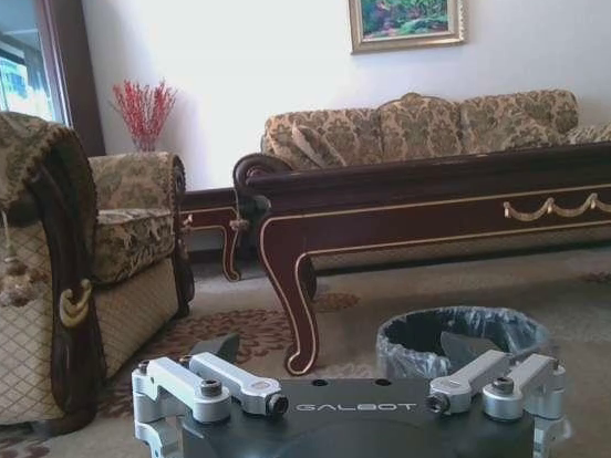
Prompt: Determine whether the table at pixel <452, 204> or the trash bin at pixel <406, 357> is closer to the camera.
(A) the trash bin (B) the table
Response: A

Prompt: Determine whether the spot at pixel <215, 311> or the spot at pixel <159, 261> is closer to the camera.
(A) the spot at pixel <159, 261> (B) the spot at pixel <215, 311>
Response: A

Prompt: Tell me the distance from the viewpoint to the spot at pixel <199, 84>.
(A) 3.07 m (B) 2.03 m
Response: A

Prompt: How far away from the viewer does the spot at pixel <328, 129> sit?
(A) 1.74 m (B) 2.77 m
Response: B

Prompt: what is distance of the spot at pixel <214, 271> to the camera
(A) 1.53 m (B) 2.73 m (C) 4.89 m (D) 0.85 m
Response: B

